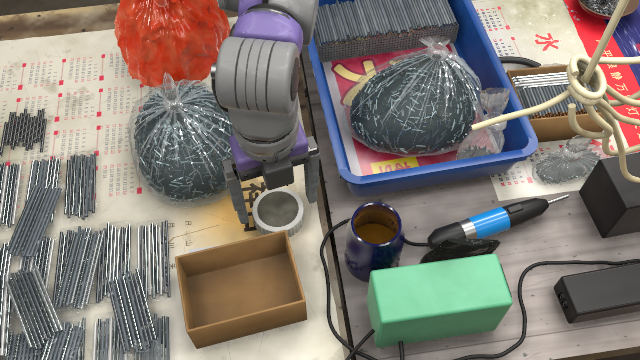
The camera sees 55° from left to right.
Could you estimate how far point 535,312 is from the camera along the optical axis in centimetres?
73.3

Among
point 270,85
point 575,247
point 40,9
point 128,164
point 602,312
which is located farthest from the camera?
point 40,9

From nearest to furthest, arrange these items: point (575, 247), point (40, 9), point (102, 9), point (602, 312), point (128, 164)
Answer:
point (602, 312), point (575, 247), point (128, 164), point (102, 9), point (40, 9)

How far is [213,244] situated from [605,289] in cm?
48.0

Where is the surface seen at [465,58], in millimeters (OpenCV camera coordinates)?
(227, -189, 948)

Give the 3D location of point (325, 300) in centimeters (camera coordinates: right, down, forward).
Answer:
(0.7, 14.7, 74.5)

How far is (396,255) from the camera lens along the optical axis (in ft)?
2.327

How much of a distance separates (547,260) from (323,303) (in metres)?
0.289

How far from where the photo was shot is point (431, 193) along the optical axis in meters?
0.826

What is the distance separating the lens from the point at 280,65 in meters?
0.546

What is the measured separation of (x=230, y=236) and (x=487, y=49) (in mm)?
453

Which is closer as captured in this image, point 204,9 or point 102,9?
point 204,9

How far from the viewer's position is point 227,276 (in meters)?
0.760

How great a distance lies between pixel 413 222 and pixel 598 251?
236 mm

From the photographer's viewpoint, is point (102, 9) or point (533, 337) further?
point (102, 9)

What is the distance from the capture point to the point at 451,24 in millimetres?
941

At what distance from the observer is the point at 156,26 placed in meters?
0.858

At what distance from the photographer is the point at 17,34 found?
3.296 feet

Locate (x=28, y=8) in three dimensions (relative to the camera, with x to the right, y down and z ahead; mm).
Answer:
(-1026, -604, 2143)

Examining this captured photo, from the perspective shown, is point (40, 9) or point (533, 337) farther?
point (40, 9)

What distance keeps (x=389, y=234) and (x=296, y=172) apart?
6.70 inches

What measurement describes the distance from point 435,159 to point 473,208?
3.49 inches

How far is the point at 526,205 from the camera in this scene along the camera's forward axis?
781mm
